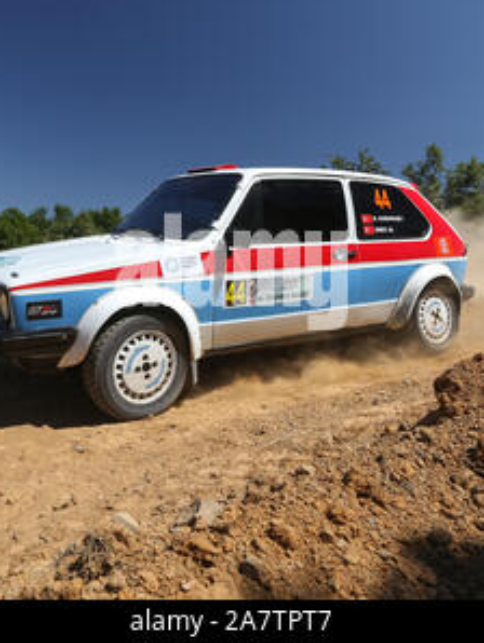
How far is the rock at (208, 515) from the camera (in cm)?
209.6
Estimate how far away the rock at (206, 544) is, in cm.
183.9
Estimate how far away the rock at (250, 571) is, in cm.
173.3
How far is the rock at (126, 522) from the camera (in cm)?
221.6
